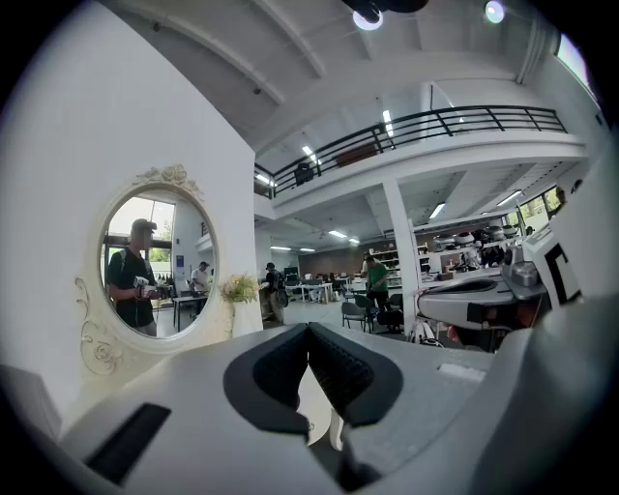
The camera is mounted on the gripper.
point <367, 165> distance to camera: 2.2 m
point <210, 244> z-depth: 0.6 m
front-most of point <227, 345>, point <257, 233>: point <227, 345>
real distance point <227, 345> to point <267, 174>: 3.9 m
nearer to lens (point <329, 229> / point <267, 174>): point <267, 174>
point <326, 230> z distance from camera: 4.8 m
